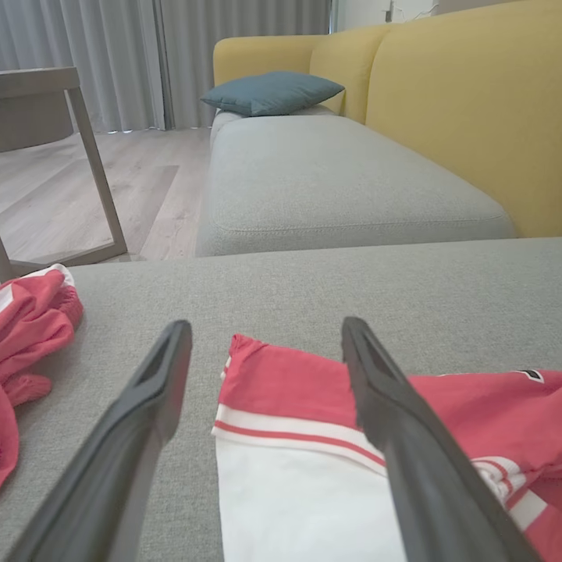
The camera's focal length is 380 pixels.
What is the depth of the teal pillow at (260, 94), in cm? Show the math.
Real size ≈ 62.6 cm
Edge pixels: (204, 101), (342, 86)
Apparent size = √((342 - 204)² + (101 - 86)²) = 139 px
Distance from the camera = focal length × real size / apparent size = 380 × 62.6 / 139 = 171.1 cm
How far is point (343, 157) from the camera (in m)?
0.86
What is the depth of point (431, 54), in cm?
100.3
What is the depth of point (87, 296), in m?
0.39
